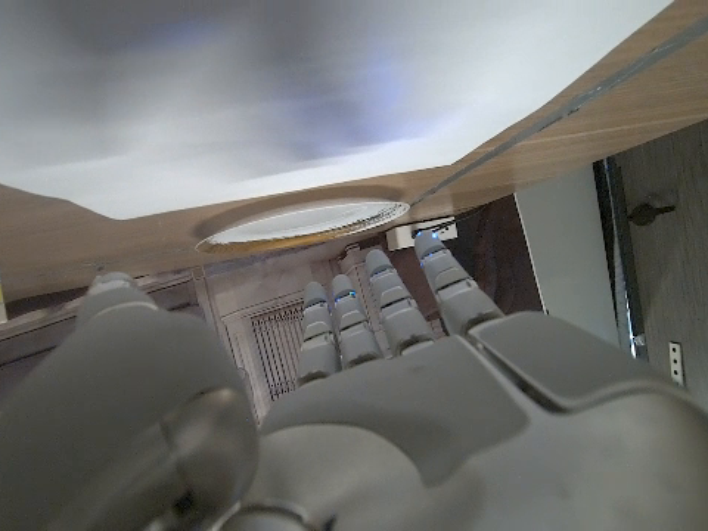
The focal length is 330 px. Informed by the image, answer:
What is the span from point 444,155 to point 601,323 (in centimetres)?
190.4

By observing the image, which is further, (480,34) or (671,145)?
(671,145)

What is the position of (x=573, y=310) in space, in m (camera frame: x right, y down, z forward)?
(1.057, 0.207, 1.748)

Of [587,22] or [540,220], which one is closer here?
[587,22]

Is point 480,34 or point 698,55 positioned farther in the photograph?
point 698,55

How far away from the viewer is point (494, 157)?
0.32 meters

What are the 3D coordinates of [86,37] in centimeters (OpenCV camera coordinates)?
(-7.1, -5.5, 8.0)

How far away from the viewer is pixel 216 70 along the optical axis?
0.10 m

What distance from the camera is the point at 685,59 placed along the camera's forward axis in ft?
0.64

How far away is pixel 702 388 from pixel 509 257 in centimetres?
127.5

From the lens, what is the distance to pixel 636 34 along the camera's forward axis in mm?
153

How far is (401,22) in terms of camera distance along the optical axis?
0.351 feet

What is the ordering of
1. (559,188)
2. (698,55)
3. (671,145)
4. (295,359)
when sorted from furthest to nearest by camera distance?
(559,188), (671,145), (295,359), (698,55)

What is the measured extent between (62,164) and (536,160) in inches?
16.22

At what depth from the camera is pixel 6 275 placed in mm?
348

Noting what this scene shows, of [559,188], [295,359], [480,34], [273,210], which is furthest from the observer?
[559,188]

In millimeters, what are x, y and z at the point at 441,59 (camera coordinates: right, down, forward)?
(33, -73, 134)

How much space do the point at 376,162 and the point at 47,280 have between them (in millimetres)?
543

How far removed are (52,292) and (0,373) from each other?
7.71 inches

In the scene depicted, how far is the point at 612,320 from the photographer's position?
177.5cm

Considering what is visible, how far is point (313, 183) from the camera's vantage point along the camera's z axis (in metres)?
0.26

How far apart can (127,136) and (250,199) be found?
5.72 inches

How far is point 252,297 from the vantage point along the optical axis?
73.3cm
